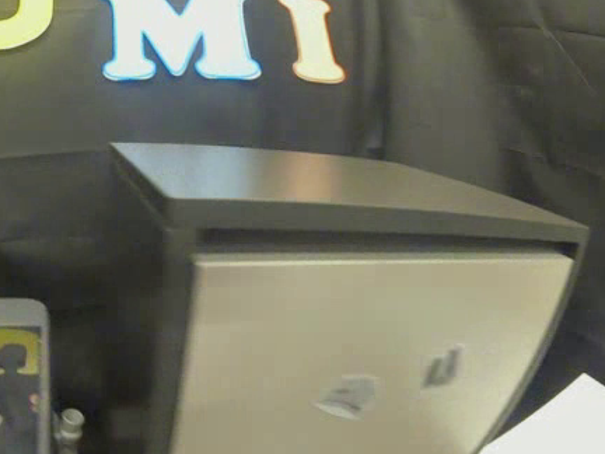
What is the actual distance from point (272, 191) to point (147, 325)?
109 mm

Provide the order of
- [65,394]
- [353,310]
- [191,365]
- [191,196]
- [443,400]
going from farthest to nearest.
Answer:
[65,394] > [443,400] > [353,310] > [191,365] > [191,196]

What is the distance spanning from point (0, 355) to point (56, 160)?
0.594 meters

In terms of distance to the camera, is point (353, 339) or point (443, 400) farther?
point (443, 400)

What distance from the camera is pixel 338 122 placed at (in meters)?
1.193

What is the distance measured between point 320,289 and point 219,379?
3.09 inches

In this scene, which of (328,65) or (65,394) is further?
(328,65)

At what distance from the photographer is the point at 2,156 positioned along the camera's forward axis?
29.89 inches

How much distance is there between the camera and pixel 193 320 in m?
0.215

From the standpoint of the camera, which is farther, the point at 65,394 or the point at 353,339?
the point at 65,394

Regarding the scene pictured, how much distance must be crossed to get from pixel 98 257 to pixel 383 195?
2.604 feet

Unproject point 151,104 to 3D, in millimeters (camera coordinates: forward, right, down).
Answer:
(941, -305, -315)

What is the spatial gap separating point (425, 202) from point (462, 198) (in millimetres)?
87

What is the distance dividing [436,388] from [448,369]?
2.1 centimetres

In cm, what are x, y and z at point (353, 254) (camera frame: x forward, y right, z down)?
(24.5, 2.8, 1.5)

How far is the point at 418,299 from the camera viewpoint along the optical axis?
27.7 cm

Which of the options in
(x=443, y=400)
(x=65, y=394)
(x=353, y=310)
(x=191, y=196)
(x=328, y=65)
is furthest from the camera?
(x=328, y=65)

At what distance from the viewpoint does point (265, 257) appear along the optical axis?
0.721 feet

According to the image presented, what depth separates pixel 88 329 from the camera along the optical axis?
2.954ft

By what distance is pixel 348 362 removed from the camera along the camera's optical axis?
0.900 feet

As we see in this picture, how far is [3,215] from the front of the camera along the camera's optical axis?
0.769 metres

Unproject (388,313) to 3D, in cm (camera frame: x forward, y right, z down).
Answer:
(27.1, 5.4, 5.5)

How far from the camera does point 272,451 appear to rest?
28.4cm
